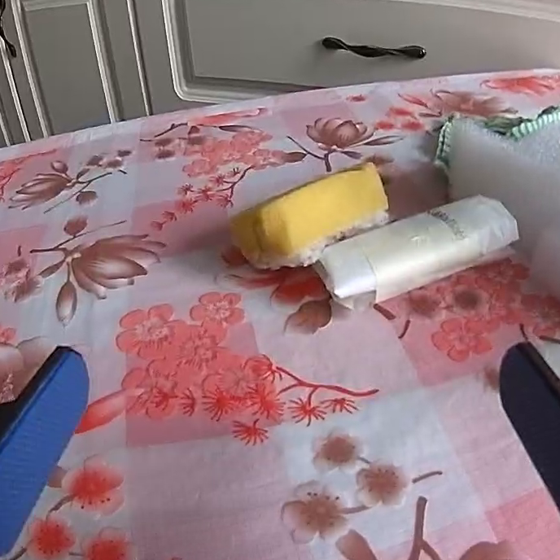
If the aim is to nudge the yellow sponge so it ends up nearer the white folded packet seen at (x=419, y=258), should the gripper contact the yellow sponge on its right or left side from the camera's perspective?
left

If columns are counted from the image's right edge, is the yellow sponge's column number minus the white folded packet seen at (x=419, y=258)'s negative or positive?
positive

